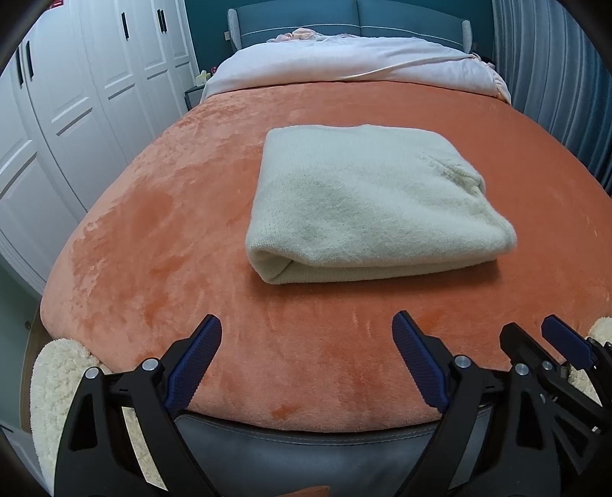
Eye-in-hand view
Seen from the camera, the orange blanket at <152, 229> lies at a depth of 0.26 m.
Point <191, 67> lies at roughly 1.34 m from the camera.
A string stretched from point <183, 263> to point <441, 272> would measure 0.25 m.
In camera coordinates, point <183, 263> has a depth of 0.22 m.
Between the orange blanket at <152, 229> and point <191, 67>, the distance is 1.99 m.
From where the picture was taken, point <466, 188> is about 0.19 m away.
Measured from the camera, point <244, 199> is 0.28 m away.
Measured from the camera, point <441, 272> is 0.19 m away.
